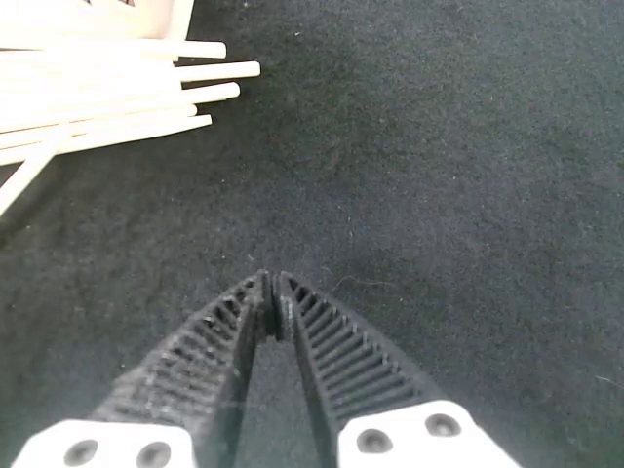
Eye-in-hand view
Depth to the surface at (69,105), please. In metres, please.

0.178 metres

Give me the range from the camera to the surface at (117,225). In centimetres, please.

17.2 centimetres

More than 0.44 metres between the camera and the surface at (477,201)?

No

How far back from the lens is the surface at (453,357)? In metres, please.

0.166 metres

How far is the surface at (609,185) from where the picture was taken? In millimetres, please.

188 millimetres

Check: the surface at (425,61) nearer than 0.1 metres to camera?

No

